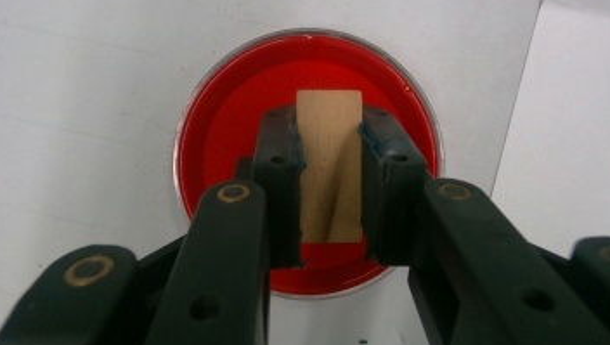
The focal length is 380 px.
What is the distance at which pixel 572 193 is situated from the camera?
12.1cm

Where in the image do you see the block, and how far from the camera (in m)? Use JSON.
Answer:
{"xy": [331, 165], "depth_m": 0.095}

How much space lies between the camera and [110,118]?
0.408ft

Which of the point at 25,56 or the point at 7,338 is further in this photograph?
the point at 25,56

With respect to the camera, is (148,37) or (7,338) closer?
(7,338)

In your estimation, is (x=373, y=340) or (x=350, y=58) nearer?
(x=350, y=58)

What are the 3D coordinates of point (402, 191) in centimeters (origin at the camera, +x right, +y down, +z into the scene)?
(2.0, 0.4, 7.8)

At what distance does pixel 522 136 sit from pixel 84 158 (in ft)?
0.474

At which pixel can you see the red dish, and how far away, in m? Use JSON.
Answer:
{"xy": [224, 110], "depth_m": 0.110}

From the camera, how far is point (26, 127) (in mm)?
126

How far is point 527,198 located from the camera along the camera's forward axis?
0.122 metres

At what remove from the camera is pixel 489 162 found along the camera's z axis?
121mm

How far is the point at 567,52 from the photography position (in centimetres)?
11.7

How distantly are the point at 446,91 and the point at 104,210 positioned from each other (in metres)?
0.120

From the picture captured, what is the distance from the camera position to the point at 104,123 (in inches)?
4.91

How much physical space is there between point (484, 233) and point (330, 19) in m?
0.084

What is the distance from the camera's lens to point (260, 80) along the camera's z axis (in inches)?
4.29

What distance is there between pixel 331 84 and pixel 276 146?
35 mm

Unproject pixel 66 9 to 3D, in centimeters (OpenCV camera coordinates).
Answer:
(-7.9, -5.4, 12.2)
